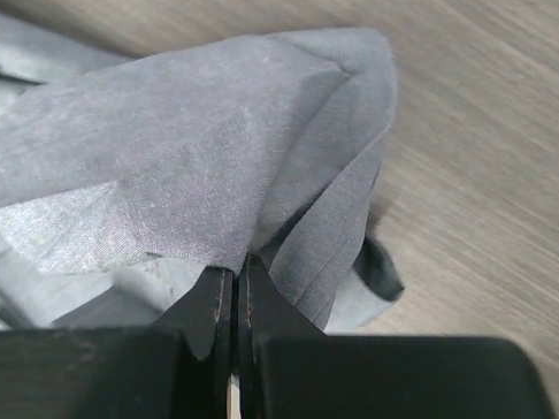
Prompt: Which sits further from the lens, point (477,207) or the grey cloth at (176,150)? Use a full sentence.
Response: Of the grey cloth at (176,150) and point (477,207), the one with the larger depth is point (477,207).

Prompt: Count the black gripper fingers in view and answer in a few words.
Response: Two fingers

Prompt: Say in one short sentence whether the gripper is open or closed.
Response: The gripper is closed.

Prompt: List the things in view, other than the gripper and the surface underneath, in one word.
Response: Cloth

